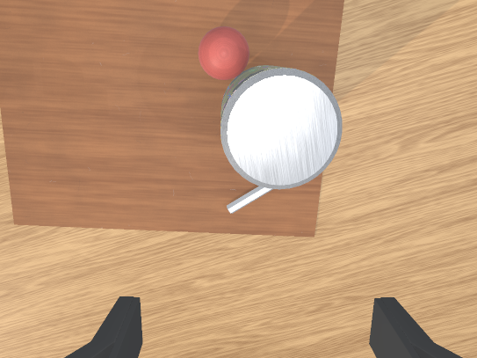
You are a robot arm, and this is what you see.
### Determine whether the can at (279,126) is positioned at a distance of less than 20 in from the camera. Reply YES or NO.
YES

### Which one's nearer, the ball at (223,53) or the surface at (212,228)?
the ball at (223,53)

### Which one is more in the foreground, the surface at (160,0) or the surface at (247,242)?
the surface at (160,0)

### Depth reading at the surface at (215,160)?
13.9 in

